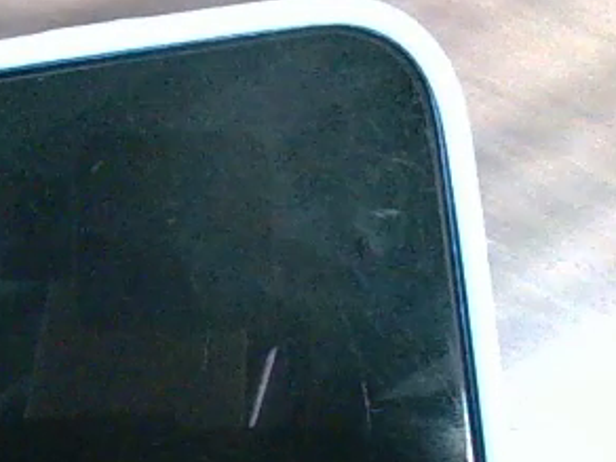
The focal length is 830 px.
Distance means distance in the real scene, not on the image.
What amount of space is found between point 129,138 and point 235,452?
0.036m

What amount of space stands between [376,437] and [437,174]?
2.9cm

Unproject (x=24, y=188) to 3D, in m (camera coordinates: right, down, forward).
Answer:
(-0.030, -0.005, 0.086)

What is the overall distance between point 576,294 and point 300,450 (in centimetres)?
4.0

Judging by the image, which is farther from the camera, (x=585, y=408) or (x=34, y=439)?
(x=585, y=408)

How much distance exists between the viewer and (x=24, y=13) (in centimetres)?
9.7

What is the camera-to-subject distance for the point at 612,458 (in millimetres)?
106

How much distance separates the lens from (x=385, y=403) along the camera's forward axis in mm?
91

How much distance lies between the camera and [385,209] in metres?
0.091

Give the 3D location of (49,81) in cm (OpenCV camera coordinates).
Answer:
(-2.7, -1.6, 8.6)

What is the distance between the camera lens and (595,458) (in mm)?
106

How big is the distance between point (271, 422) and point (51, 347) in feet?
0.083

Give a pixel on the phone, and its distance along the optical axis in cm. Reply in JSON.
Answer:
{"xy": [140, 422], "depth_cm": 8.7}

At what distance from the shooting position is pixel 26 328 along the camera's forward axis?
0.281 feet

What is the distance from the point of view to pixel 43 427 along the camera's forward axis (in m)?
0.086

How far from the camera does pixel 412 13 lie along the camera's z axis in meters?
0.103
